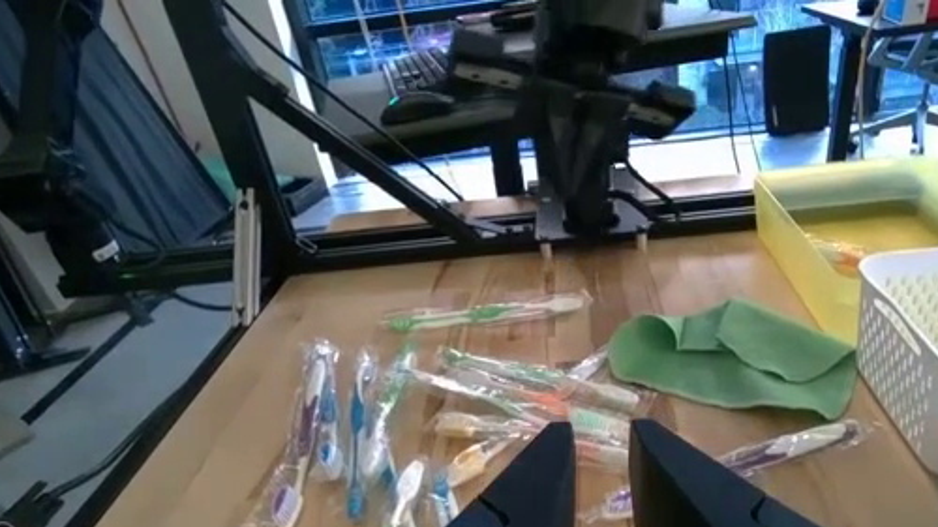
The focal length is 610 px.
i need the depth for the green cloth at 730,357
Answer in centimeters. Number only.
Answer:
47.8
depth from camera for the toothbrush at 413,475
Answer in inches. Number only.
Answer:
15.3
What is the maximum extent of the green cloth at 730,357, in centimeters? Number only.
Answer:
18.1
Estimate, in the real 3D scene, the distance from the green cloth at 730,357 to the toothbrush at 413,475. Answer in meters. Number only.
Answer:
0.257
